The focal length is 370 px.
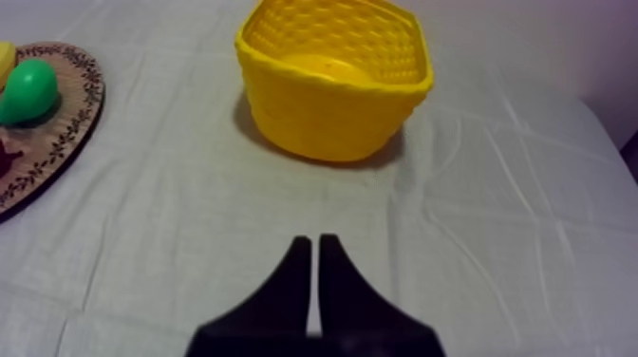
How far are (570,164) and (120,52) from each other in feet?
2.176

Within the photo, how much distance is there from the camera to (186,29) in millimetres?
467

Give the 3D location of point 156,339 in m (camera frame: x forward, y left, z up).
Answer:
(0.216, 0.119, -0.110)

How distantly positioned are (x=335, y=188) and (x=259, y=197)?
0.235 feet

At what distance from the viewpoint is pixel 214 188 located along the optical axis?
1.020ft

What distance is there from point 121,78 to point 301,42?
23.4cm

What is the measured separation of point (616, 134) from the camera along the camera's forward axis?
2.389 feet

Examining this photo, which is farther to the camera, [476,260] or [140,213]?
[476,260]

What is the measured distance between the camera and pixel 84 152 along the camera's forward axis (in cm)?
29.7

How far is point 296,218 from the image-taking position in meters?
0.311

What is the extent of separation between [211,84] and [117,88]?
113mm

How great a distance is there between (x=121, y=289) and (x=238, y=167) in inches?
6.03

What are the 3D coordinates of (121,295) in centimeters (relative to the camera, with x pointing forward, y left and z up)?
(22.8, 15.2, -8.4)

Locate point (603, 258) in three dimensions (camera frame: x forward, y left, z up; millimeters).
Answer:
(369, -350, -101)

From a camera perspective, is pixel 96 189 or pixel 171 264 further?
pixel 96 189

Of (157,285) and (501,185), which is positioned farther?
(501,185)

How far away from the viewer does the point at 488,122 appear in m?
0.485

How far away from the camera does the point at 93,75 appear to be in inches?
13.87

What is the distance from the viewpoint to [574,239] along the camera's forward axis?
14.89 inches

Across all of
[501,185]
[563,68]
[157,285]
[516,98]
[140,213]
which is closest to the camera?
[157,285]

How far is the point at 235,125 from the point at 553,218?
386 mm

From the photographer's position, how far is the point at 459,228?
34.6cm

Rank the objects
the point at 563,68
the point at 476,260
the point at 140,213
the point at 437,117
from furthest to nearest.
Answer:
the point at 563,68, the point at 437,117, the point at 476,260, the point at 140,213
